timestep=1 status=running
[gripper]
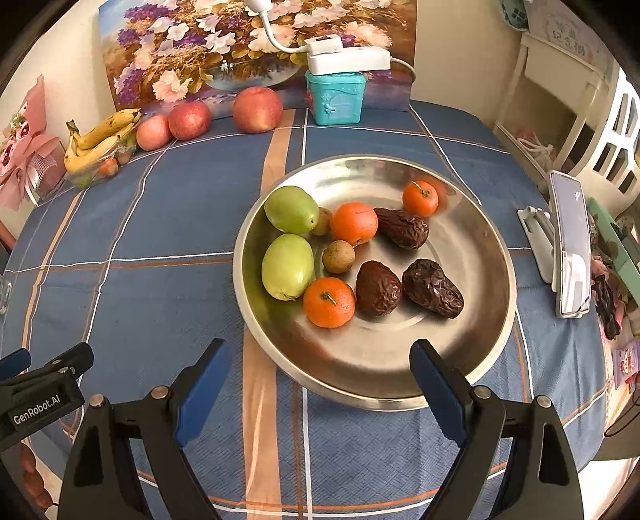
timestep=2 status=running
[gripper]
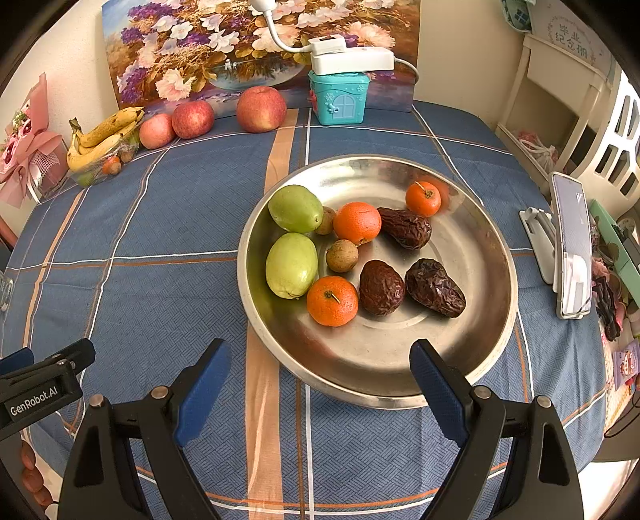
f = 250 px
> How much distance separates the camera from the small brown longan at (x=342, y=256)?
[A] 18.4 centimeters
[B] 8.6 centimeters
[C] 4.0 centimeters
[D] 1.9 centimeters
A
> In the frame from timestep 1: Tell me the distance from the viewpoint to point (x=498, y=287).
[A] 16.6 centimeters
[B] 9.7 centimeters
A
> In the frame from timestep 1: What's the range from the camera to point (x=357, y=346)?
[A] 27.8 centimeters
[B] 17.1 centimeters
B
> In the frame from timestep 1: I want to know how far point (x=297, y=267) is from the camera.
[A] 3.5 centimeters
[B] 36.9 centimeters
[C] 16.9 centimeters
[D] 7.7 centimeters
C
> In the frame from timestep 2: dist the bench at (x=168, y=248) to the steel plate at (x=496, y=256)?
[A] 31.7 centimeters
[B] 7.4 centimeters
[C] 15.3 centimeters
A
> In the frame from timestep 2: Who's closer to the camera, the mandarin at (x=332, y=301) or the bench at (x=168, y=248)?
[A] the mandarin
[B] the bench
A
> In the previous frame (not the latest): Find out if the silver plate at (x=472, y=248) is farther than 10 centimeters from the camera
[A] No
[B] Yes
B
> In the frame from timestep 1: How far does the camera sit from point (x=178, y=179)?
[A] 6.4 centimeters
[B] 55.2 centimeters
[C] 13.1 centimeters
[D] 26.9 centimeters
D
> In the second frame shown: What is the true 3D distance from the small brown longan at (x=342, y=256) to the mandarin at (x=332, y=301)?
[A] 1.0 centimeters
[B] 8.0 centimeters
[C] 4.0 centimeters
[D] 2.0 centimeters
C
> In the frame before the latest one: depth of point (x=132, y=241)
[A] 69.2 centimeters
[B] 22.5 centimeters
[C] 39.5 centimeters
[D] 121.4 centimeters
B
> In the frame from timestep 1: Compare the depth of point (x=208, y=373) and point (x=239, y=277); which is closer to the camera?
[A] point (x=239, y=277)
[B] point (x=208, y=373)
B
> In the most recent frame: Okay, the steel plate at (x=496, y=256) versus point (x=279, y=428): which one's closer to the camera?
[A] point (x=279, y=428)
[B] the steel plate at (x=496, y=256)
A
